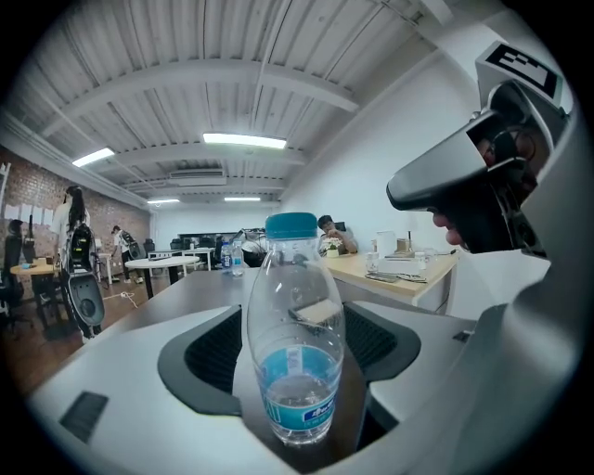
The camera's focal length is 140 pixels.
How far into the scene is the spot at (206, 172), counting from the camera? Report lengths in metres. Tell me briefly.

3.13 m from the camera.

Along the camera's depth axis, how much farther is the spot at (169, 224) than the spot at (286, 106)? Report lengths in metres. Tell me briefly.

2.28 m.

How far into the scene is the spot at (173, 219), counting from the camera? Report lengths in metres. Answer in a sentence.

It's 4.16 m away.

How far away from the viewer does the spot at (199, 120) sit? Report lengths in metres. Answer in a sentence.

That's 1.70 m.

